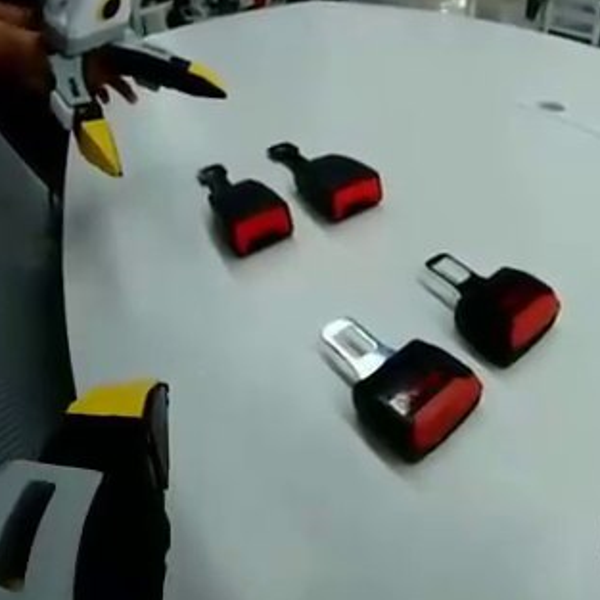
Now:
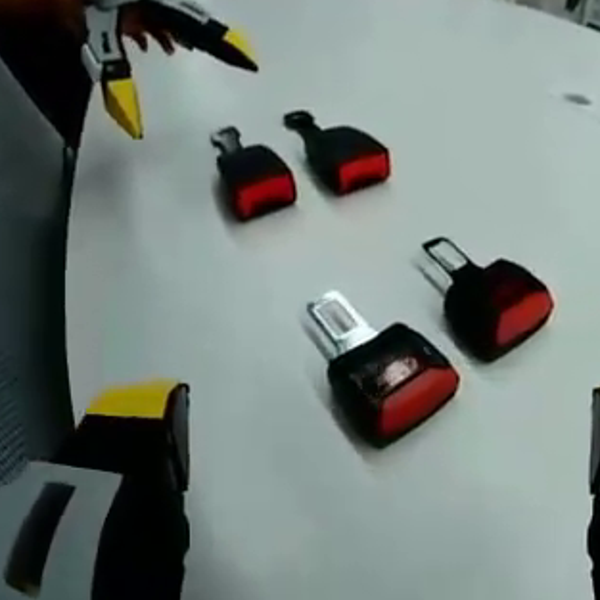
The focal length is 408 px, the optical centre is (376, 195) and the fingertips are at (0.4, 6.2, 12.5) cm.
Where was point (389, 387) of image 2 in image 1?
[418, 403]
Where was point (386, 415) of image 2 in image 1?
[418, 430]
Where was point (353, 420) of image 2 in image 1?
[385, 439]
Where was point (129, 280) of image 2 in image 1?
[133, 324]
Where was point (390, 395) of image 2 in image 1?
[419, 411]
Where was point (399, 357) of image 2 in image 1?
[424, 372]
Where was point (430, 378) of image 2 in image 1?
[455, 389]
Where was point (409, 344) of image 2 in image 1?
[430, 358]
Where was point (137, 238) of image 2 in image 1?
[134, 281]
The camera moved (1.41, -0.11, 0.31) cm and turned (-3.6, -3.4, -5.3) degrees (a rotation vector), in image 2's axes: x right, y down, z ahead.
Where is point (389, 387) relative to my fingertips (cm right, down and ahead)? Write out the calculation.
Match in image 1: (418, 403)
Lens distortion: large, but it mostly cancels out here
With the camera's turn undone = (418, 403) rotated by (3.6, 3.4, 5.3) degrees = (423, 377)
Disparity in x = 423 − 389 = 34 px
Pixels from centre = 423 − 376 = 47 px
Depth = (focal length × move right − pixels from centre × move ahead) ÷ disparity = (408 × 1.41 − 47 × 0.31) ÷ 34 = (575.28 − 14.57) ÷ 34 = 560.71 ÷ 34 = 16.5 cm
Right of the camera ≈ 0.6 cm
Down from the camera ≈ 8.5 cm
From the fingertips = (right, down, depth) − fingertips = (0.6, 8.5, 16.5) − (0.4, 6.2, 12.5) = (0.2, 2.3, 4.0) cm
If I closed now, would that point be between the fingertips? no
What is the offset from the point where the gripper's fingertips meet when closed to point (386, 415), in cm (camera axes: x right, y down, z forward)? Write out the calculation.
Match in image 1: (418, 430)
Lens distortion: large, but it mostly cancels out here
With the camera's turn undone = (418, 430) rotated by (3.6, 3.4, 5.3) degrees = (421, 402)
Disparity in x = 421 − 386 = 35 px
Pixels from centre = 421 − 376 = 45 px
Depth = (focal length × move right − pixels from centre × move ahead) ÷ disparity = (408 × 1.41 − 45 × 0.31) ÷ 35 = (575.28 − 13.95) ÷ 35 = 561.33 ÷ 35 = 16.0 cm
Right of the camera ≈ 0.4 cm
Down from the camera ≈ 9.6 cm
From the fingertips = (right, down, depth) − fingertips = (0.4, 9.6, 16.0) − (0.4, 6.2, 12.5) = (0.0, 3.4, 3.5) cm
If I closed now, would that point be between the fingertips? no
